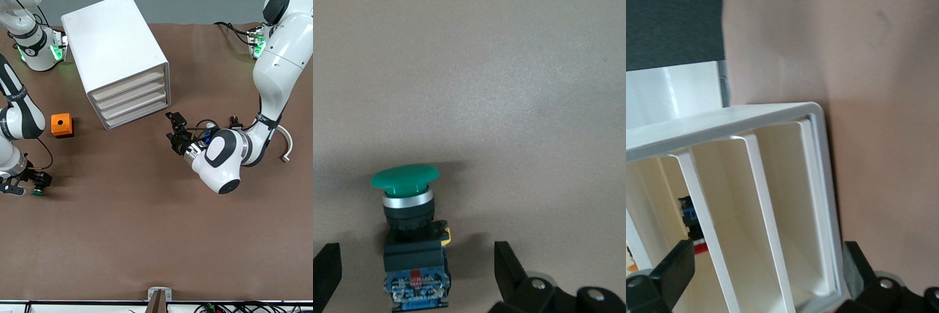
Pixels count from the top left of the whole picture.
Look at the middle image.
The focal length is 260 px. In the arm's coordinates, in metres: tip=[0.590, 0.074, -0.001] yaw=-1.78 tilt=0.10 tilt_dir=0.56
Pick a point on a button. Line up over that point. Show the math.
Button: at (413, 259)
Spot straight below the gripper: (417, 247)
Offset right in the picture ≈ 0.001 m
Offset up in the picture ≈ 0.001 m
Picture right, in the arm's axes = (cos(yaw), sin(yaw)) = (cos(-1.78), sin(-1.78)) = (-0.208, -0.978)
Picture up, in the arm's axes = (-sin(yaw), cos(yaw)) = (0.978, -0.208)
Move = offset right * picture right + offset up * picture up = 0.001 * (-0.208, -0.978) + 0.001 * (0.978, -0.208) = (0.001, -0.001) m
Goal = tip + move = (0.590, 0.074) + (0.001, -0.001) = (0.591, 0.073) m
Distance to move = sqrt(0.001^2 + (-0.001)^2) = 0.001 m
Lined up before moving (within 0.02 m)? 0.001 < 0.02, so yes
